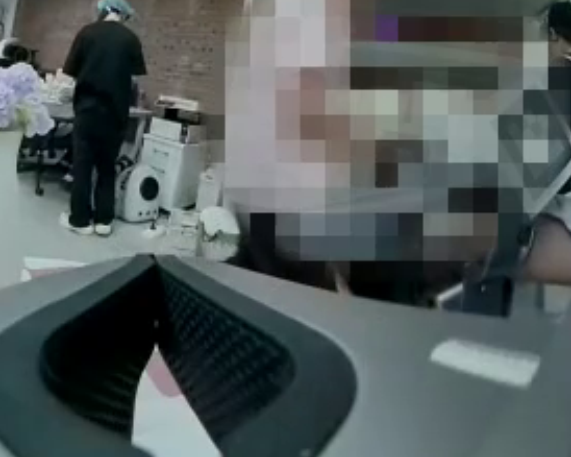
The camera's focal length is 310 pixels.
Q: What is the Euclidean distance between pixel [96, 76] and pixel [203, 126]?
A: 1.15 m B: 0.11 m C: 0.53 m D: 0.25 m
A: A: 1.15 m
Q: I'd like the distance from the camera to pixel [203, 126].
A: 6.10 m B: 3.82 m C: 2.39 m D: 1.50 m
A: C: 2.39 m
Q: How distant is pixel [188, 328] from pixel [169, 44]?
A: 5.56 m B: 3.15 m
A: B: 3.15 m
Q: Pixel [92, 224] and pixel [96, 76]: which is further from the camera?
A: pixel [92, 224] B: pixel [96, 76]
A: A: pixel [92, 224]
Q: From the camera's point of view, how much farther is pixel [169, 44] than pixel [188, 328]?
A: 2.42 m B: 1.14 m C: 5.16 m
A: A: 2.42 m
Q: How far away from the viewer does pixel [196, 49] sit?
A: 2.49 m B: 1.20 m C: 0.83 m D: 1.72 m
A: A: 2.49 m
